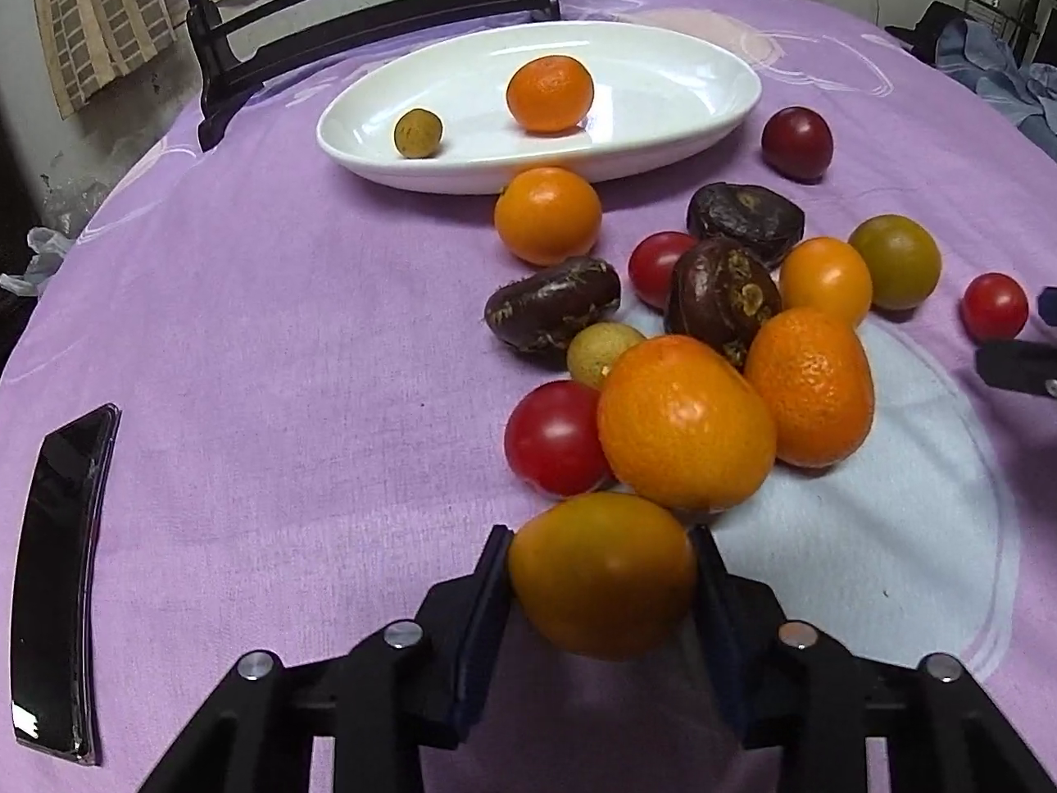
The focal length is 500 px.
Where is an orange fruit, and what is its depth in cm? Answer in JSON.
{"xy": [601, 574], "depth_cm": 9.2}
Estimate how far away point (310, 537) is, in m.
0.128
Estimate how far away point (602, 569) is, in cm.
9.2
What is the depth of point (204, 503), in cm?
13.2
